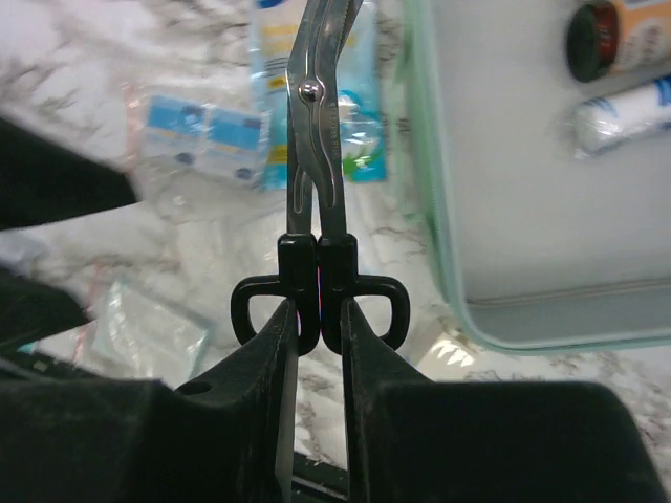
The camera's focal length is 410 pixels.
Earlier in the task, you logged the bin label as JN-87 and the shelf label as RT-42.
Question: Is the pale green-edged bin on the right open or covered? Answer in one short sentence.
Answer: The bin is open at the top.

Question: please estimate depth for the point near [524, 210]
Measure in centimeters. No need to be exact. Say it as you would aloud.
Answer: twenty-nine centimetres

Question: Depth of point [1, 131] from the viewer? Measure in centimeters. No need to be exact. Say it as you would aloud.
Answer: sixteen centimetres

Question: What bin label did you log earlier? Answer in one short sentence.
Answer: The bin label I logged was JN-87.

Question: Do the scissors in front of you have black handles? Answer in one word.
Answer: Yes

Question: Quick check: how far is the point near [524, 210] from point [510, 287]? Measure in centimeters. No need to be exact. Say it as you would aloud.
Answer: six centimetres

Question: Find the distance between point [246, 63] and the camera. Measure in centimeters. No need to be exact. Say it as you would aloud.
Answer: thirty centimetres

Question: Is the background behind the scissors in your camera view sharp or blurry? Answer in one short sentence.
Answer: The background behind the scissors is blurry.

